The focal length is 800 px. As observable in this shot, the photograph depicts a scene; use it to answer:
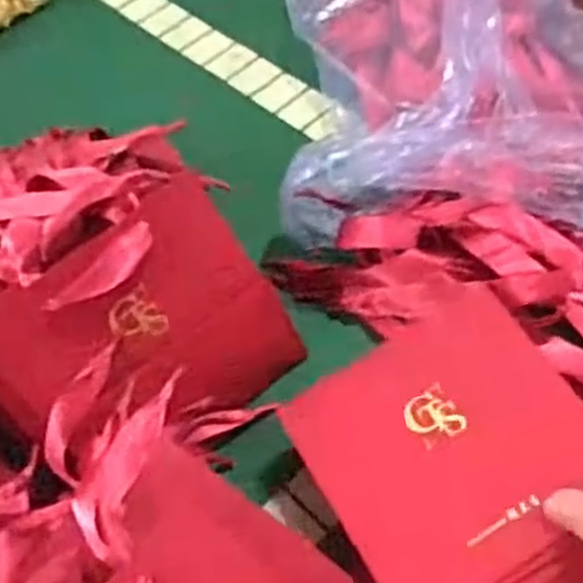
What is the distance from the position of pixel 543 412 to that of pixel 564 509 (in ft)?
0.186

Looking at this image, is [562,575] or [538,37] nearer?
[562,575]

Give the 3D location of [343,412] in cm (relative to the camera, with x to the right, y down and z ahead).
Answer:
(2.9, 6.6, 43.4)

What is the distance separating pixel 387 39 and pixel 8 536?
43.9 centimetres

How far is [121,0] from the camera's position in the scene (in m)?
0.765

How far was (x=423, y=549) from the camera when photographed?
0.393 metres

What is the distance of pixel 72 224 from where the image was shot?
0.440 meters

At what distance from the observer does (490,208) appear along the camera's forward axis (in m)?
0.491

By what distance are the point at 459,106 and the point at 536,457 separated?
0.226 meters

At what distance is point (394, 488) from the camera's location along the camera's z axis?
1.338ft

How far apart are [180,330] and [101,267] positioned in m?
0.061

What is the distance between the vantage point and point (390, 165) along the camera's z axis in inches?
19.13

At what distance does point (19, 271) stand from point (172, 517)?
14.5 cm

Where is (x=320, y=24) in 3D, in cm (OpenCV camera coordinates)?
(2.5, -21.3, 65.1)

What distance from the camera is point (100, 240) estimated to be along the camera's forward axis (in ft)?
1.426

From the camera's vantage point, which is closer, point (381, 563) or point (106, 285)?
point (381, 563)

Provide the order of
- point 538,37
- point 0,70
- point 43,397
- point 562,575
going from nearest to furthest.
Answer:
point 562,575 < point 43,397 < point 538,37 < point 0,70

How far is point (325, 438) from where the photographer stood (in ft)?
1.401

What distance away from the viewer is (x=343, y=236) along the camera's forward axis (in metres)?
0.536

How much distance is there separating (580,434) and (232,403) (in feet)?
0.664

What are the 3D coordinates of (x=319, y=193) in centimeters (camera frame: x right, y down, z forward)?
(1.9, -6.4, 53.0)

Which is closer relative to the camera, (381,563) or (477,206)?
(381,563)

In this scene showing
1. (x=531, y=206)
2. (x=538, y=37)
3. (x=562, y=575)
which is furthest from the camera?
(x=538, y=37)
